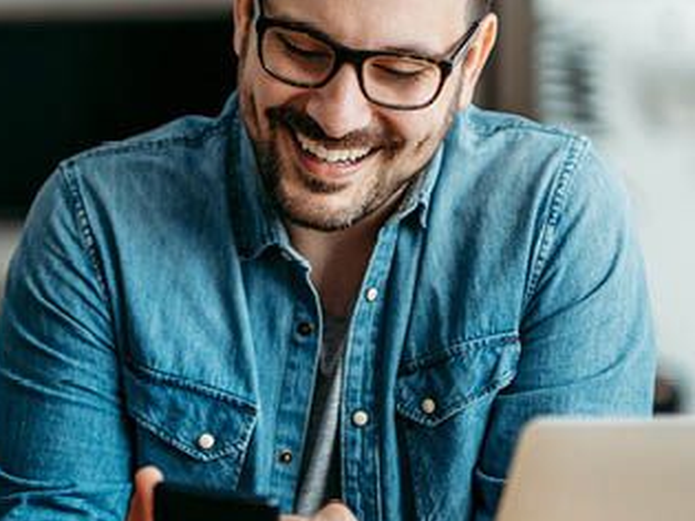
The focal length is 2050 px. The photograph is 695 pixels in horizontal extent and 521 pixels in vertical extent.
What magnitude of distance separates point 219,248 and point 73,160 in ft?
0.49

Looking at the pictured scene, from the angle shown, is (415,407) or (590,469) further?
(415,407)

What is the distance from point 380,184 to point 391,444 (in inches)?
8.3

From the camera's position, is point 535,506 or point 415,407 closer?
point 535,506

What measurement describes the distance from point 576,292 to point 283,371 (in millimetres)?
245

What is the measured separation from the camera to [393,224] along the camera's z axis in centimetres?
170

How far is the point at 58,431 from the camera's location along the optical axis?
1565 millimetres

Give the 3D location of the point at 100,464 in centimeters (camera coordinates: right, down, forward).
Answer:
(-19, 16, 158)

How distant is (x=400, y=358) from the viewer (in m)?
1.66

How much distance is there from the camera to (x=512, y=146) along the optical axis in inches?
69.5

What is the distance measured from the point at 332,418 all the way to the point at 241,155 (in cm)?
24

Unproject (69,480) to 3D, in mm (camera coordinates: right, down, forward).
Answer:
(-212, 168, 1558)

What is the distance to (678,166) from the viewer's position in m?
5.12

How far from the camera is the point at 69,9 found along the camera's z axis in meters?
6.18

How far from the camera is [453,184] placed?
1.74 metres

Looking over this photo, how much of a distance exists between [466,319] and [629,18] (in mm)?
3612

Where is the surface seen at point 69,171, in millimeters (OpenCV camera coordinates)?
(-229, -74, 1685)

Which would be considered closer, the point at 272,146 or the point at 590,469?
the point at 590,469

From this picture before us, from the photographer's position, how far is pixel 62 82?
608cm

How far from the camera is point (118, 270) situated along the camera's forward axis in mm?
1640

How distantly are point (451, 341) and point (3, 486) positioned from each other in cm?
38
